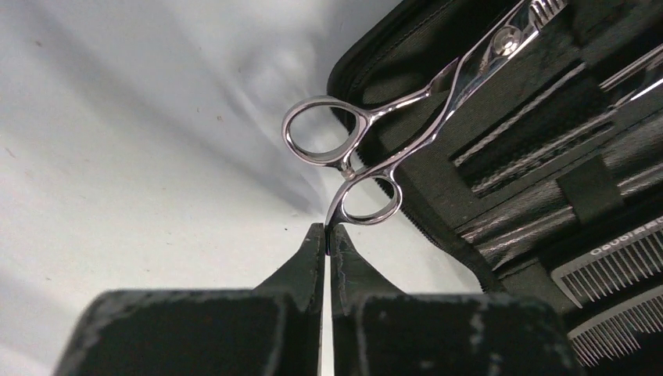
Question: What is the distance between the camera and the point at (622, 323)?
Options: 158 mm | 299 mm
Answer: 158 mm

Question: What is the distance between the camera and the point at (503, 244)?
Options: 326 mm | 701 mm | 152 mm | 70 mm
Answer: 152 mm

Question: What is the distance between the camera and the point at (417, 208)?
Options: 649 mm | 1374 mm | 145 mm | 306 mm
Answer: 145 mm

Question: What is the distance between the camera and the point at (611, 41)?
Options: 205 mm | 395 mm | 106 mm | 762 mm
Answer: 106 mm

